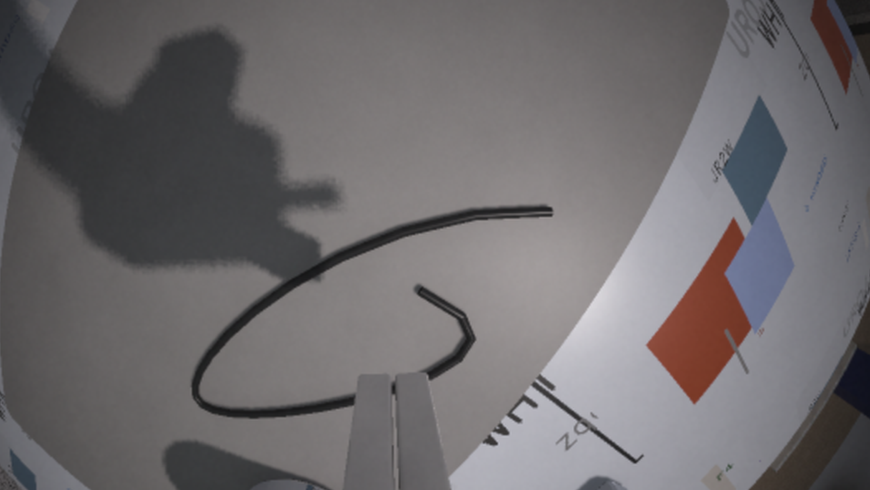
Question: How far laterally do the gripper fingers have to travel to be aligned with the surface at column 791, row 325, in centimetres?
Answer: Right by 32.7 centimetres

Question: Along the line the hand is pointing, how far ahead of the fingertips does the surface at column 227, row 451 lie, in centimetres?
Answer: Approx. 8.5 centimetres

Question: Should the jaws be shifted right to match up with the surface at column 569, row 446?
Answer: Yep

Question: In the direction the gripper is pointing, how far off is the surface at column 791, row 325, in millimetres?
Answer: Approx. 72 millimetres

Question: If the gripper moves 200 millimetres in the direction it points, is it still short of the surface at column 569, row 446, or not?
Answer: Nope

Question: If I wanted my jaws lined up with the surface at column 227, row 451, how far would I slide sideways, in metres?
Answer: Left by 0.102 metres

